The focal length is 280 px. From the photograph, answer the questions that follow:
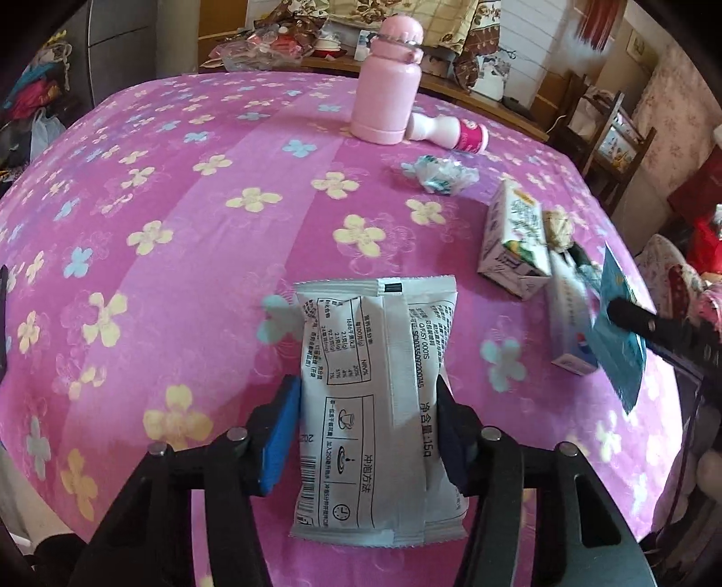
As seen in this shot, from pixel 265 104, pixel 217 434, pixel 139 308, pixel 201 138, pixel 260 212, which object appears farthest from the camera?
pixel 265 104

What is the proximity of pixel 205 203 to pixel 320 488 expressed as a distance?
0.21 meters

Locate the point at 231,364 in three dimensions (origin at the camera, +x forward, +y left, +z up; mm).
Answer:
(130, 66, -28)

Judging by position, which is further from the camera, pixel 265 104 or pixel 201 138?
pixel 265 104

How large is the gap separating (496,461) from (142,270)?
0.22 metres

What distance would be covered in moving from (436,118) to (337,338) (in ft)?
1.10

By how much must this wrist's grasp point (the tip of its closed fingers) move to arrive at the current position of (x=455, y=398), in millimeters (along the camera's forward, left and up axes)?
(11, -53, -14)

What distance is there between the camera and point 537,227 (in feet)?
0.62

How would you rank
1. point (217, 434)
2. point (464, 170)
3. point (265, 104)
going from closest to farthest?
point (217, 434) → point (464, 170) → point (265, 104)

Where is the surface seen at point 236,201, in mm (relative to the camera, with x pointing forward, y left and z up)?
(194, 99, 87)

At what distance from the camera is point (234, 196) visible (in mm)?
197

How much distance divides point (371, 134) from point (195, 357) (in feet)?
0.95

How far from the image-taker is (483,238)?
0.700 feet

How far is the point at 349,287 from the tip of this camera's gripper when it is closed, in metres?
0.05

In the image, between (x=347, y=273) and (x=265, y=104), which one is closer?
(x=347, y=273)

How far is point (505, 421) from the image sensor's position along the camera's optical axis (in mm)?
138

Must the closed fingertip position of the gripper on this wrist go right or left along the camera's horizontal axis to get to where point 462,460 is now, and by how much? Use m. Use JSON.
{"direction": "right", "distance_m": 0.030}

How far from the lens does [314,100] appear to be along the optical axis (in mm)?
363

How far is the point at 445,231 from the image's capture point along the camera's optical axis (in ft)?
0.71

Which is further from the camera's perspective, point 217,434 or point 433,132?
point 433,132

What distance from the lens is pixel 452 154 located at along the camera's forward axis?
31.8 cm

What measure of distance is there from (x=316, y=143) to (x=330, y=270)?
0.611 ft

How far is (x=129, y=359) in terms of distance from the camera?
11.6cm

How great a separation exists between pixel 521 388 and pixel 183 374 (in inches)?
7.83

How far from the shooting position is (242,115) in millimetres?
295

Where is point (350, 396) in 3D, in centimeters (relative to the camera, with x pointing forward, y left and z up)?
(10.7, 0.4, -3.5)

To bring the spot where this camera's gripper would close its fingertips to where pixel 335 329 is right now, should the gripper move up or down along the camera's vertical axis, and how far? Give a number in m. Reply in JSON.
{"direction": "up", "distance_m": 0.026}
